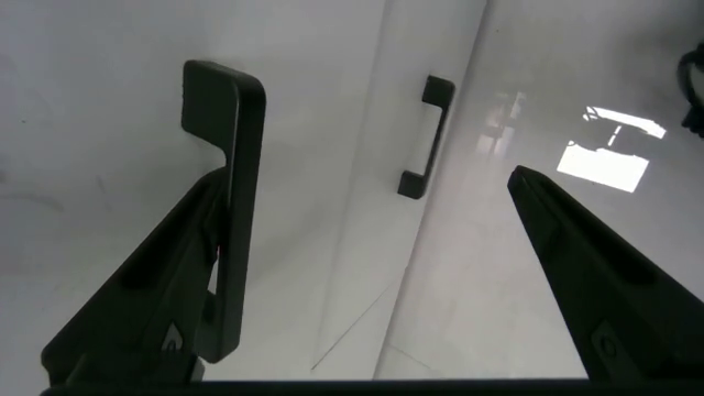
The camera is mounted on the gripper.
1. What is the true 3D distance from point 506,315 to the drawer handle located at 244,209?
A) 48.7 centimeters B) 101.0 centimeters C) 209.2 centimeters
A
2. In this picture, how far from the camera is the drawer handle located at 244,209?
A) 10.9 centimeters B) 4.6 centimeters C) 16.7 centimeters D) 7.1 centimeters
A
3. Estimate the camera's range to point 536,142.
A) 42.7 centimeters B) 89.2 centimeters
A
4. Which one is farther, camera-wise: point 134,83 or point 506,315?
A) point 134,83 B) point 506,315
B
